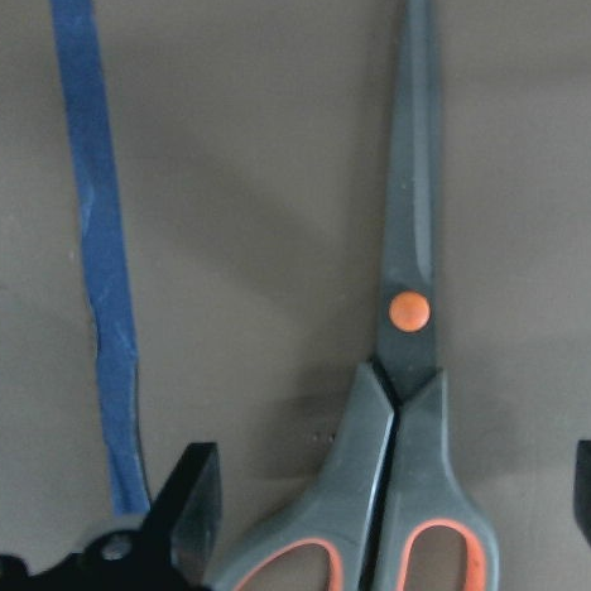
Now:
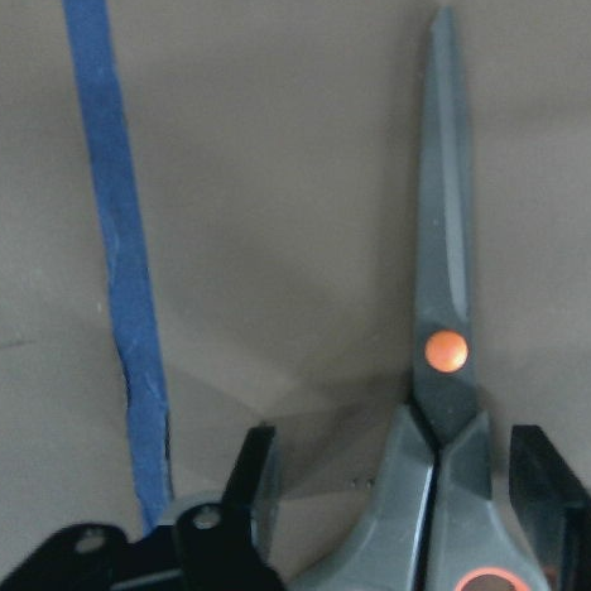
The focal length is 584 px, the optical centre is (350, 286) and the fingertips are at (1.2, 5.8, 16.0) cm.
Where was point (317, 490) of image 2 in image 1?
[280, 446]
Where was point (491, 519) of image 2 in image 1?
[446, 472]
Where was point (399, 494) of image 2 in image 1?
[359, 448]
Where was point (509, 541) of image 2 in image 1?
[461, 493]
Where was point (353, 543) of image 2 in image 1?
[312, 493]
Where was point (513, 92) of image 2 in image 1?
[485, 61]
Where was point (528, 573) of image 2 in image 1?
[478, 525]
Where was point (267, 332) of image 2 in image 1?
[237, 288]
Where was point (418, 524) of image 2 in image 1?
[376, 476]
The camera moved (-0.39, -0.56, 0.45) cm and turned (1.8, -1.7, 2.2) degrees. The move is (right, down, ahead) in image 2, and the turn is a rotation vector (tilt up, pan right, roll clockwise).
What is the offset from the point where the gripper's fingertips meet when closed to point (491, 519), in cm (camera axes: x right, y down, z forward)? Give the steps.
In image 1: (446, 472)
Lens distortion: small
Corrected for the turn = (446, 472) rotated by (-1.8, 1.7, -2.2) degrees = (473, 489)
Parallax in y = 489 − 519 = -30 px
Pixels from centre = 489 − 286 = 203 px
Depth = (focal length × move down − pixels from centre × move ahead) ÷ parallax = (584 × (-0.56) − 203 × 0.45) ÷ (-30) = (-327.04 − 91.35) ÷ (-30) = -418.39 ÷ (-30) = 13.9 cm
Right of the camera = (x − centre x) × depth ÷ focal length = (491 − 350) × 13.9 ÷ 584 = 3.4 cm
Down from the camera = (y − centre y) × depth ÷ focal length = (519 − 286) × 13.9 ÷ 584 = 5.5 cm
Offset = (right, down, depth) − fingertips = (3.4, 5.5, 13.9) − (1.2, 5.8, 16.0) = (2.2, -0.3, -2.1) cm
Between the fingers? maybe
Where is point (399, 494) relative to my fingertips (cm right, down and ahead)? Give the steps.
In image 1: (359, 448)
Lens distortion: small
Corrected for the turn = (359, 448) rotated by (-1.8, 1.7, -2.2) degrees = (383, 467)
Parallax in y = 467 − 494 = -27 px
Pixels from centre = 467 − 286 = 181 px
Depth = (focal length × move down − pixels from centre × move ahead) ÷ parallax = (584 × (-0.56) − 181 × 0.45) ÷ (-27) = (-327.04 − 81.45) ÷ (-27) = -408.49 ÷ (-27) = 15.1 cm
Right of the camera = (x − centre x) × depth ÷ focal length = (399 − 350) × 15.1 ÷ 584 = 1.3 cm
Down from the camera = (y − centre y) × depth ÷ focal length = (494 − 286) × 15.1 ÷ 584 = 5.4 cm
Offset = (right, down, depth) − fingertips = (1.3, 5.4, 15.1) − (1.2, 5.8, 16.0) = (0.1, -0.4, -0.9) cm
Between the fingers? yes
